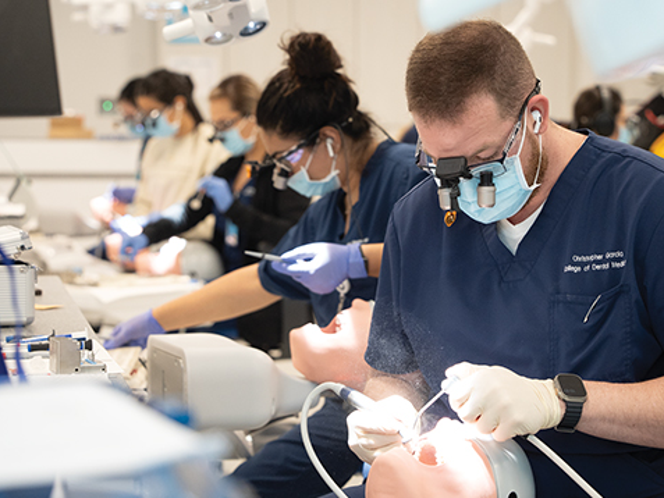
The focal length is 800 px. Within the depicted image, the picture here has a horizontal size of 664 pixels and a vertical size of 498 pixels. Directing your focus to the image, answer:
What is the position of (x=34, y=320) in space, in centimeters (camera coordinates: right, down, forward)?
(-64, 16, 176)

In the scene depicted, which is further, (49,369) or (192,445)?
(49,369)

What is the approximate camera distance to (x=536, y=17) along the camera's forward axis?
7835 mm

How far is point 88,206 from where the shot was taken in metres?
6.71

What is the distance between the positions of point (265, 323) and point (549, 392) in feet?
6.79

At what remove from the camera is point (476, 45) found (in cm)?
127

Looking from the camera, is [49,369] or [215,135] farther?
[215,135]

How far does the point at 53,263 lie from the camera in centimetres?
362

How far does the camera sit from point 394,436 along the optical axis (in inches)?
51.3

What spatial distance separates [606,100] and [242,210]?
7.10 feet

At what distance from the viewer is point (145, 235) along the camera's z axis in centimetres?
382

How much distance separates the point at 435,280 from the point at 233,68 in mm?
6107

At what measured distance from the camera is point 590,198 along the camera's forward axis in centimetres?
132

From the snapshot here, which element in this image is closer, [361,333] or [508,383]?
[508,383]

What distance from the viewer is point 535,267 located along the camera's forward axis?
133 cm

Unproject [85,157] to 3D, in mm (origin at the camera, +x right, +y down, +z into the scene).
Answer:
(-2032, -754, 6688)

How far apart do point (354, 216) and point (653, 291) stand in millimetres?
989

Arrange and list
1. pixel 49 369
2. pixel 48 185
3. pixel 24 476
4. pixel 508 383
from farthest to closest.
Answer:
1. pixel 48 185
2. pixel 49 369
3. pixel 508 383
4. pixel 24 476

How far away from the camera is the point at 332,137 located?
6.69 feet

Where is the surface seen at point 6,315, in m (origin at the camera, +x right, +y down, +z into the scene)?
(-0.66, 0.13, 1.64)

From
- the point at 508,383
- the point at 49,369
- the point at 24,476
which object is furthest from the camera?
the point at 49,369

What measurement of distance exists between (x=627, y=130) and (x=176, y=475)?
4674mm

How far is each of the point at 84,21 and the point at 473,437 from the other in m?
7.08
